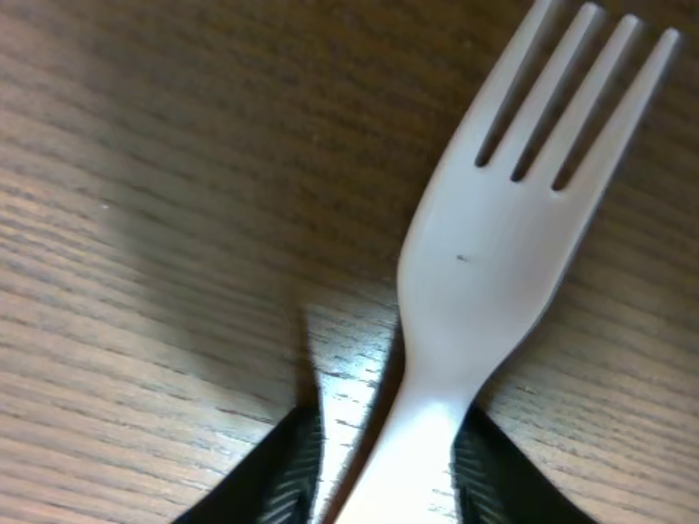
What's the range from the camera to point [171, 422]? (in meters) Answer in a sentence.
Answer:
Looking through the camera, point [171, 422] is about 0.099 metres away.
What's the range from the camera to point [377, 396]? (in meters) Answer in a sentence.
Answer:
Looking through the camera, point [377, 396] is about 0.094 metres away.
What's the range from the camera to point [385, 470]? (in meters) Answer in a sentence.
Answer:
Looking through the camera, point [385, 470] is about 0.100 metres away.
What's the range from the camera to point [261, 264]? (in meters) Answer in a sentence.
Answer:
Looking through the camera, point [261, 264] is about 0.084 metres away.
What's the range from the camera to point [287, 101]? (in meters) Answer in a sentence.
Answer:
Looking through the camera, point [287, 101] is about 0.072 metres away.
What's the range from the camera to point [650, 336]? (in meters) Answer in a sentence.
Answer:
Looking through the camera, point [650, 336] is about 0.085 metres away.
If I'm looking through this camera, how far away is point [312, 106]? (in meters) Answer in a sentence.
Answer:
In this image, the depth of point [312, 106] is roughly 0.073 metres.
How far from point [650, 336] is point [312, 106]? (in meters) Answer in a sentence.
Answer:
A straight line from point [312, 106] to point [650, 336] would be 0.074 metres long.
